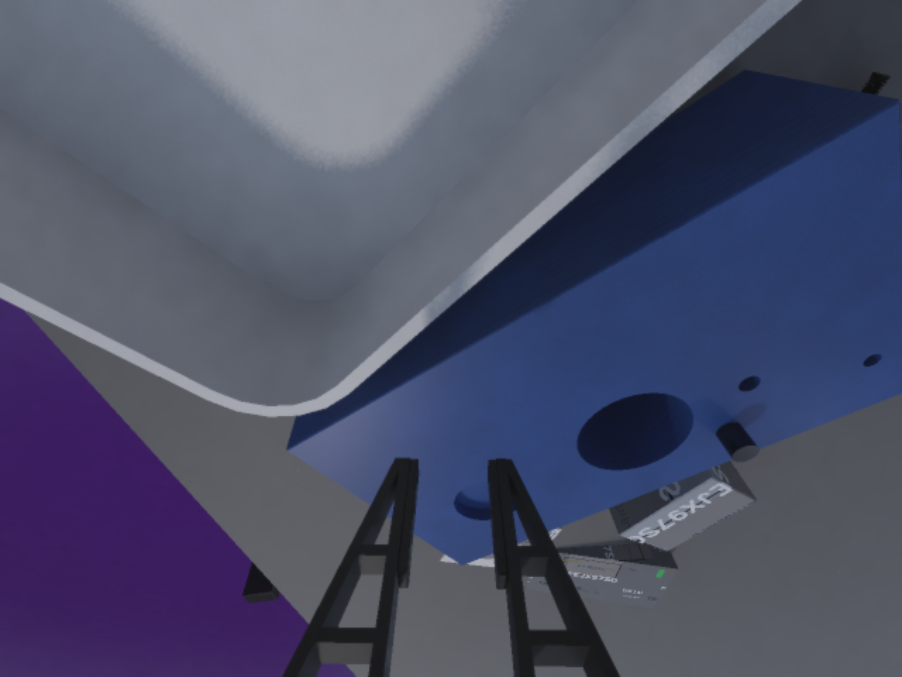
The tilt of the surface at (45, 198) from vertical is 0 deg.
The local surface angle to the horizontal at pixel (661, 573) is 11 deg.
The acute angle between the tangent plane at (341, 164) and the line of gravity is 90 deg.
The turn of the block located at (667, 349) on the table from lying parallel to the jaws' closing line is 34 deg.
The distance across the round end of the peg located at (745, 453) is 1.0 cm.
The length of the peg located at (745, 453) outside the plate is 1.1 cm.
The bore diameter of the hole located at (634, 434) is 4.5 cm.
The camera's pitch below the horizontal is 53 deg.
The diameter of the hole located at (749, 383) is 0.8 cm.
